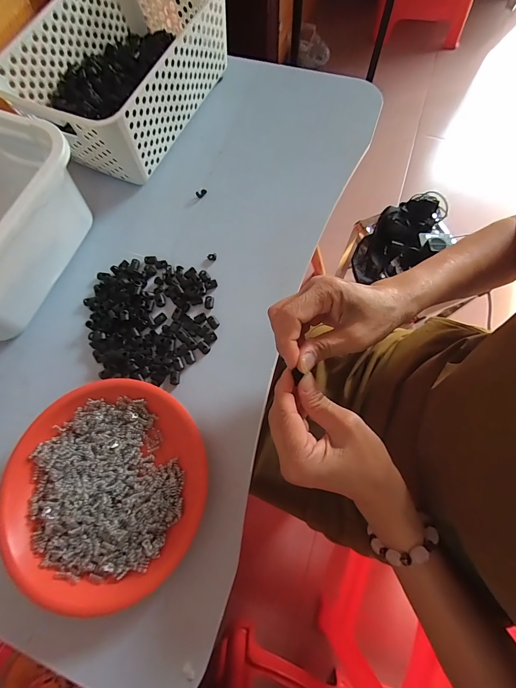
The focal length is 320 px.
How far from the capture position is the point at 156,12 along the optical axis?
46.2cm

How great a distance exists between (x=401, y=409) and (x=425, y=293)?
158 millimetres

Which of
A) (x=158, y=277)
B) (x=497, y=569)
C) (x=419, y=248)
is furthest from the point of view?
(x=419, y=248)

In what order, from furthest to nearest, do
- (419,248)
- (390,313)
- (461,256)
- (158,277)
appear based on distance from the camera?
(419,248), (158,277), (461,256), (390,313)

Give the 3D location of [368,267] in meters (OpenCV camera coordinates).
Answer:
(0.267, -0.192, 0.768)

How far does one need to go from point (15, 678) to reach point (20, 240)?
17.24 inches

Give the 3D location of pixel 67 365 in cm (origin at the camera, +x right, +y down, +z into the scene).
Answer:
(-22.5, 2.2, 37.2)

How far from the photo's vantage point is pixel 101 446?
0.33 meters

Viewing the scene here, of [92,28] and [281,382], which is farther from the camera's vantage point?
[92,28]

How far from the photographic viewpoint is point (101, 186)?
0.44 m

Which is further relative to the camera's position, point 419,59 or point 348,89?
point 419,59

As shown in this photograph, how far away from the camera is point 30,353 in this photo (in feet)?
1.23

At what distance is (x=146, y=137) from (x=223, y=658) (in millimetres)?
1050

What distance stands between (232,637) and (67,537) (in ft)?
2.39

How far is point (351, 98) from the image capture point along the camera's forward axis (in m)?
0.47

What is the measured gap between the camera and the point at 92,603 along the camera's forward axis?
0.28m

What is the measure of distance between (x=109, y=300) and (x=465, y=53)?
1.89 metres

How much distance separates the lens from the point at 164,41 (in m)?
0.47

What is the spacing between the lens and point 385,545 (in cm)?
27.6

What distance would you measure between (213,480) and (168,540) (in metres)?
0.06

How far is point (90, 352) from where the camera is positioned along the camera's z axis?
0.37 metres

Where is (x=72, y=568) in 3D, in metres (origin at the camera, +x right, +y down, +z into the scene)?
(-0.167, 0.198, 0.293)
